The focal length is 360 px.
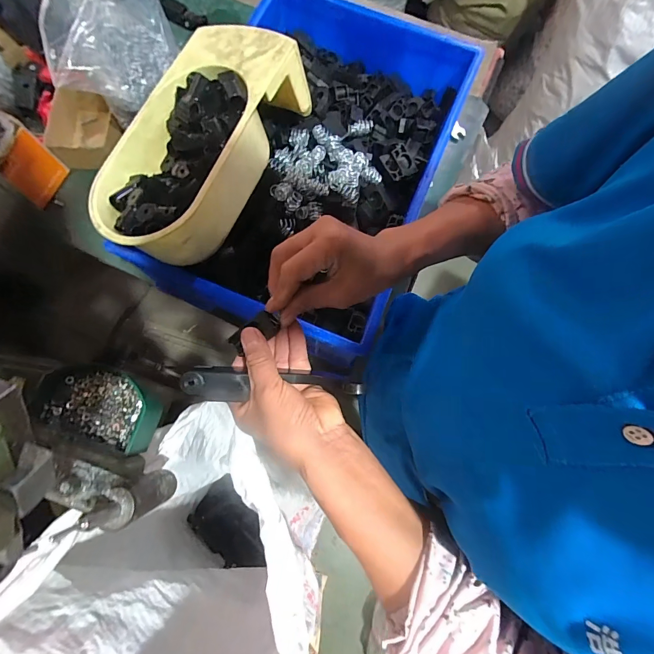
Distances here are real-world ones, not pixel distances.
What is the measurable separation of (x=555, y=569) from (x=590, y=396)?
88mm

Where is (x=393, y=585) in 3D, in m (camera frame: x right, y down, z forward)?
(0.046, 0.180, 0.248)

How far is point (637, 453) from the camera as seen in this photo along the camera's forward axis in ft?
0.464

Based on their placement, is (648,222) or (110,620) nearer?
(648,222)

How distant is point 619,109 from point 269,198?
0.341 m

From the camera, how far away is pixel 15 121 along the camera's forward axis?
0.476 m

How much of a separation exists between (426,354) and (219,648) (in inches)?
21.49

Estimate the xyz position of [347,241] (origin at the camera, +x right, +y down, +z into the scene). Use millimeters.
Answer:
(15, -66, 273)

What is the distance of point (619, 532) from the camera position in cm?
14.9

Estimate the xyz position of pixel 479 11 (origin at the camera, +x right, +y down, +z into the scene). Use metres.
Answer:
(0.581, -1.204, 1.363)

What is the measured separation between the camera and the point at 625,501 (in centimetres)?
14.6

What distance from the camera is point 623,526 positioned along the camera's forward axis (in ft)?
0.483

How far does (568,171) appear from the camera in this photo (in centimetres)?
26.4

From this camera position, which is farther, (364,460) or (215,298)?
(215,298)

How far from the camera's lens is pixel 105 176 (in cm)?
38.1

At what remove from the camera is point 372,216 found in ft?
1.517

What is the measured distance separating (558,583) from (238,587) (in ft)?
2.203

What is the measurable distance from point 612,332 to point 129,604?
64.5 centimetres

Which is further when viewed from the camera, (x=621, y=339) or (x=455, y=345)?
(x=455, y=345)

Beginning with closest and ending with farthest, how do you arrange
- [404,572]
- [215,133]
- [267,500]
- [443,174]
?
[404,572] < [215,133] < [267,500] < [443,174]

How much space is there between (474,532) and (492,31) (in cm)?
183.8

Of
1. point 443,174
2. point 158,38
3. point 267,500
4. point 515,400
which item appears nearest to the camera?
point 515,400

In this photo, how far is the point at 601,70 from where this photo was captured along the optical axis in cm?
94.1
